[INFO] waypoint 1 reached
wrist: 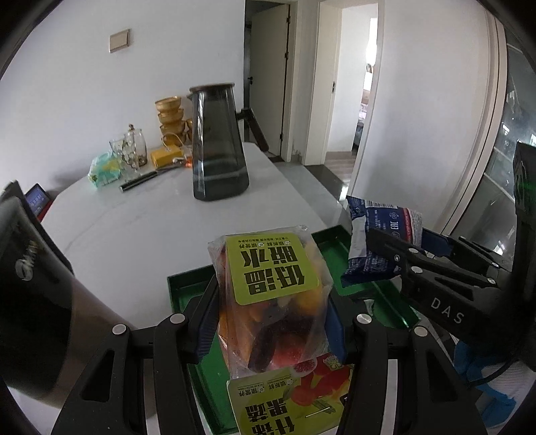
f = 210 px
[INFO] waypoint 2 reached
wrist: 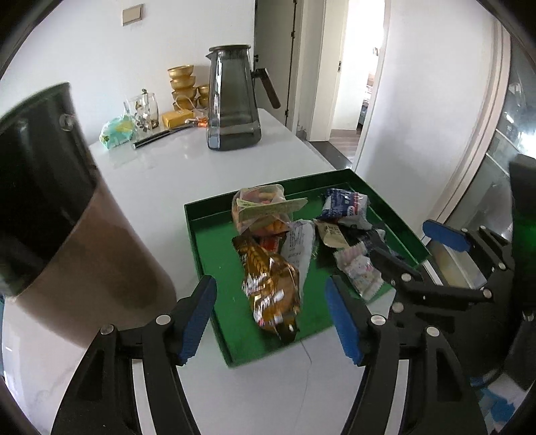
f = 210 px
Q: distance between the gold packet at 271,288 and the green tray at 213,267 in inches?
4.7 inches
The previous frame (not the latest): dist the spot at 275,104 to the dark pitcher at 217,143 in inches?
85.8 inches
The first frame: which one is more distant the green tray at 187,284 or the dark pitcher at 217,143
the dark pitcher
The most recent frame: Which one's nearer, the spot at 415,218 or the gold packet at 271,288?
the gold packet at 271,288
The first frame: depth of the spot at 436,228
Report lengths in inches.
35.5 inches
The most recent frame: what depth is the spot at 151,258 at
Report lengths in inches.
7.3 inches
